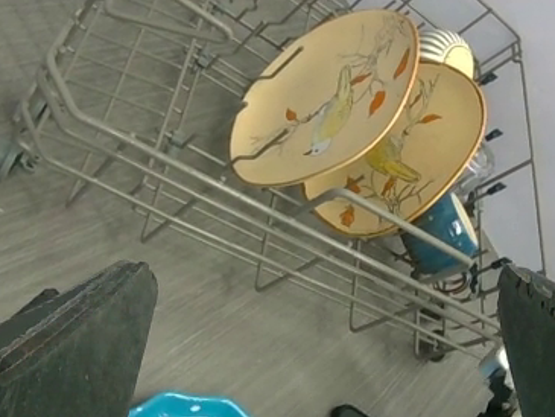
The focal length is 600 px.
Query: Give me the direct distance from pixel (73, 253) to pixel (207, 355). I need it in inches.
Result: ~5.3 in
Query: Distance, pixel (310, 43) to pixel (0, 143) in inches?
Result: ~11.4 in
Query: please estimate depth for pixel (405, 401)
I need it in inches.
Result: ~24.1 in
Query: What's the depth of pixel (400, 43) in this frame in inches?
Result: ~20.0 in
